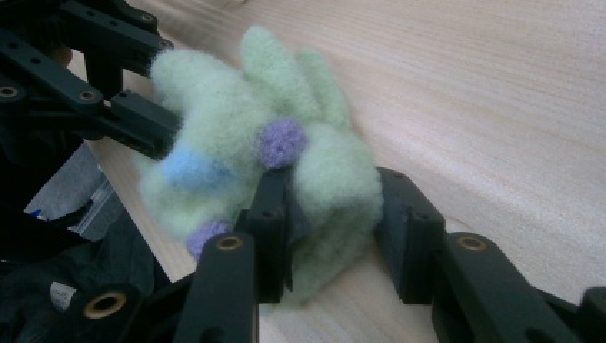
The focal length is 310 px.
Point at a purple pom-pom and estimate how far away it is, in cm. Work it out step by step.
Pixel: (283, 139)
Opposite edges: (283, 119), (283, 166)
Span in pixels = 166 - 119 = 47 px
True span: about 1.4 cm
Depth = focal length * true span / span in pixels = 310 * 1.4 / 47 = 9.2 cm
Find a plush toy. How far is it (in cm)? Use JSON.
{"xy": [263, 113], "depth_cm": 9.3}
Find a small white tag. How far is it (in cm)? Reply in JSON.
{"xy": [62, 292], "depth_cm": 29.3}
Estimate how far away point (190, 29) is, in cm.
22.7
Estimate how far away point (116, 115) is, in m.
0.11
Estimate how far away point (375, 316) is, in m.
0.10
